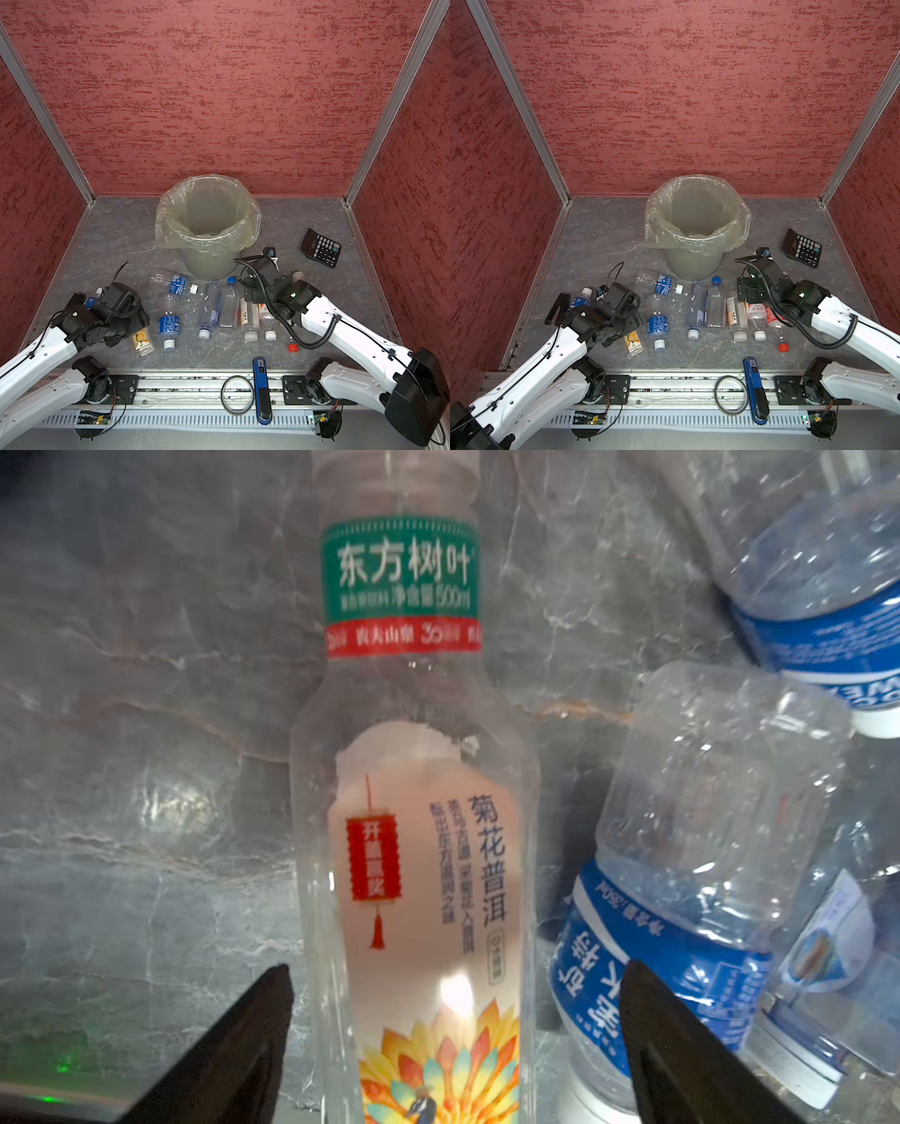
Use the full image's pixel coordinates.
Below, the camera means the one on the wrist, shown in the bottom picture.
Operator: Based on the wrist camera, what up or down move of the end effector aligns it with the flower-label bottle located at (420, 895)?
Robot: 2.2 cm up
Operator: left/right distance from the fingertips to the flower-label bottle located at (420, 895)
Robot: 0.8 cm left
